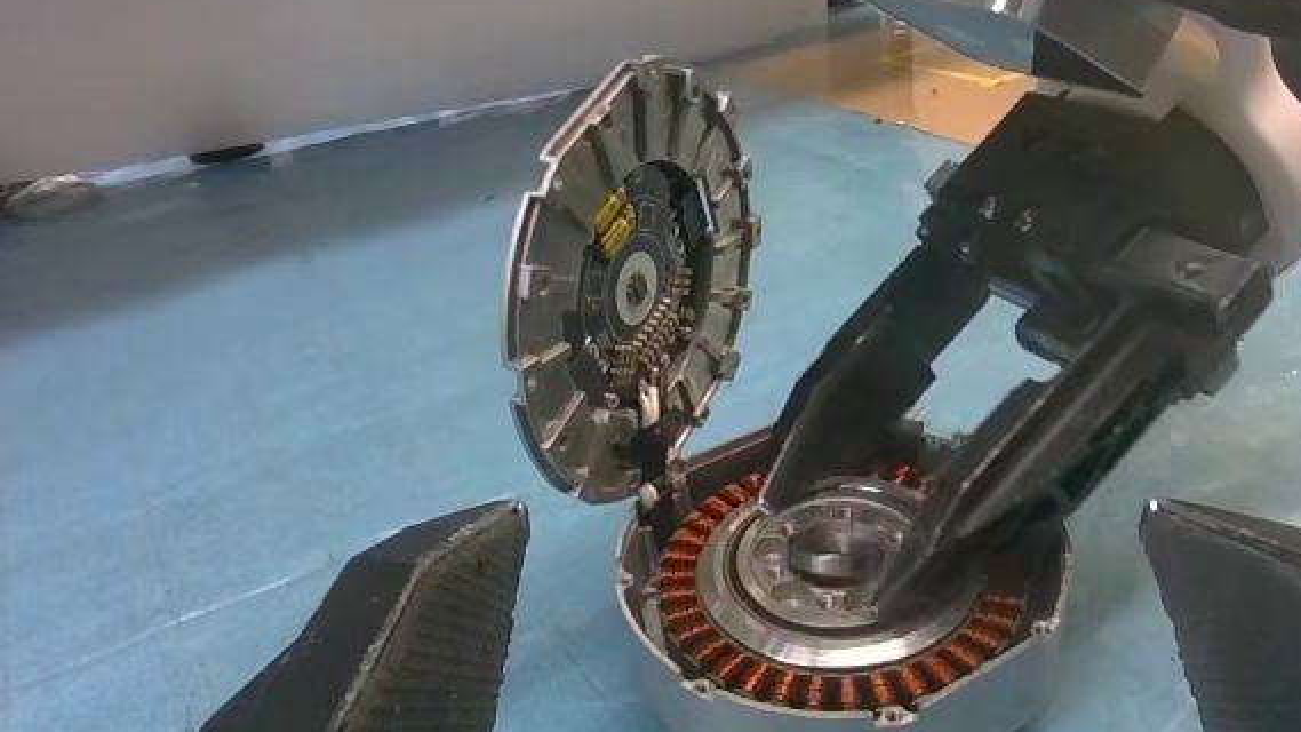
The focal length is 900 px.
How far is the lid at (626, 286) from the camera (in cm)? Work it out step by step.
Physical span ≈ 8.7 cm
Endpoints: (584, 500), (671, 65)
Span in pixels = √((671 - 584)² + (500 - 65)²) = 444 px
Distance = focal length × physical span / span in pixels = 900 × 8.7 / 444 = 17.6 cm
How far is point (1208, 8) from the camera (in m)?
0.13
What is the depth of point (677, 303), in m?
0.21
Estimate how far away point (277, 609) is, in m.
0.23
